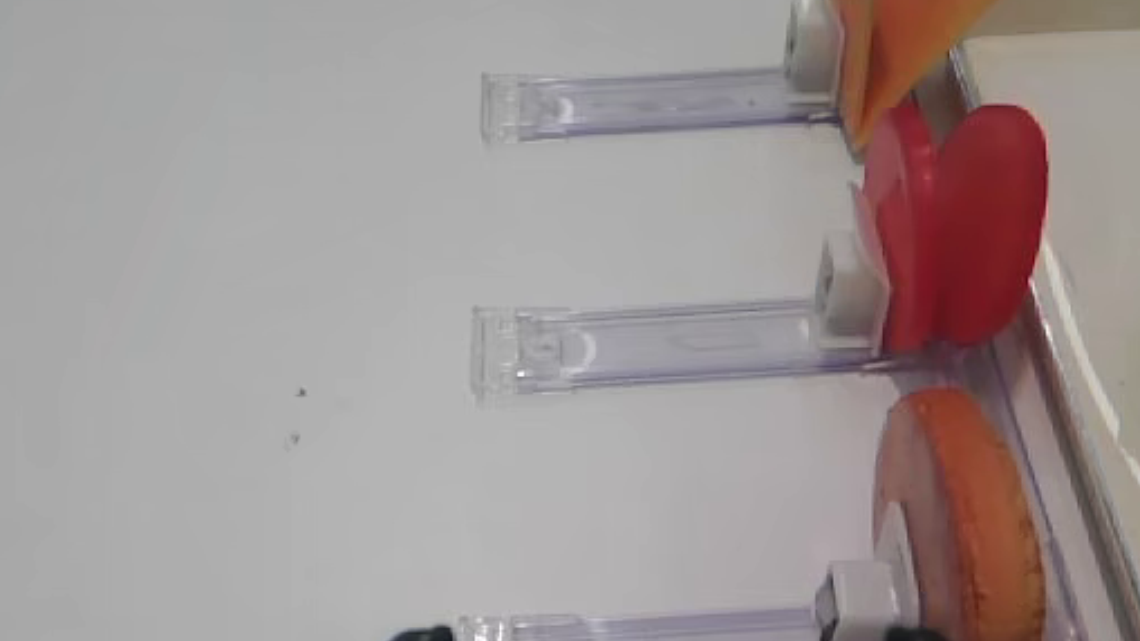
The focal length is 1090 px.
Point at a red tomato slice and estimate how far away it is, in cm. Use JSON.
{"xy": [995, 153], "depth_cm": 32.4}
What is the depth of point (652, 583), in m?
0.344
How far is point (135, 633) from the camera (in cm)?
33.9
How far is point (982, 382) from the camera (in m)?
0.389
